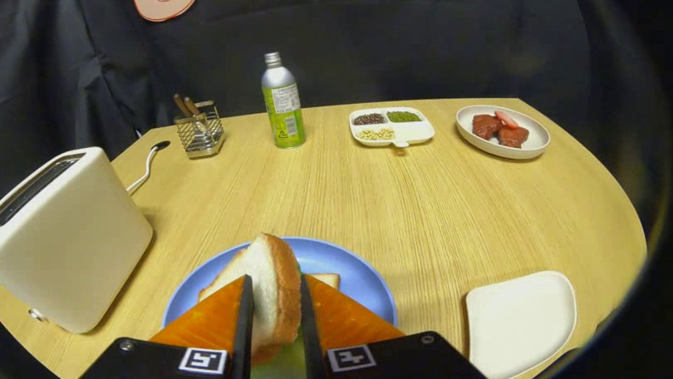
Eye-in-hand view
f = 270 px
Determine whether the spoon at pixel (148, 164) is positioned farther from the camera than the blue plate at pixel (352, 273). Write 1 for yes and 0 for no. 1
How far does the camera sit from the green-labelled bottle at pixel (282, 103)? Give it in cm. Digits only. 46.1
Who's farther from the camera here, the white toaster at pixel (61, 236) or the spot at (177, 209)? spot at (177, 209)
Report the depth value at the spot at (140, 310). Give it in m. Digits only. 0.209
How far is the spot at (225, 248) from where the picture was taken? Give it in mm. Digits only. 302
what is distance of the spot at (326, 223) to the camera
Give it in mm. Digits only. 342
